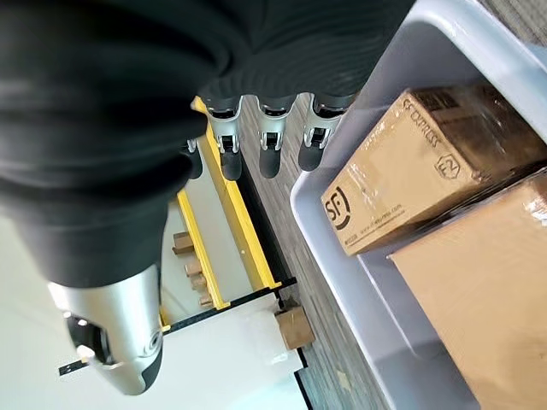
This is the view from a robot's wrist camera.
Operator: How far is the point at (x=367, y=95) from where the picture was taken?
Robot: From the viewpoint of this photo, the point at (x=367, y=95) is 31.4 cm away.
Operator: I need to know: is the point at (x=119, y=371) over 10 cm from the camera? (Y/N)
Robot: N
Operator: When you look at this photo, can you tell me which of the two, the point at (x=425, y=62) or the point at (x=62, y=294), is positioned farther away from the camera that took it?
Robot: Ranking the point at (x=425, y=62) and the point at (x=62, y=294) by depth, the farther comes out as the point at (x=425, y=62).
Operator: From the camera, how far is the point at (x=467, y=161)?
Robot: From the lens, the point at (x=467, y=161) is about 26.7 cm away.
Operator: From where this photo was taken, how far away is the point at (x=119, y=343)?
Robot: The scene depth at the point at (x=119, y=343) is 6.9 cm.
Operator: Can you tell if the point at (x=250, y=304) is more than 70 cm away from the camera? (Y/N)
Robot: Y
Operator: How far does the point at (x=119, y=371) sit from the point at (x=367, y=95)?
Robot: A string stretched from the point at (x=367, y=95) to the point at (x=119, y=371) would measure 34.4 cm.
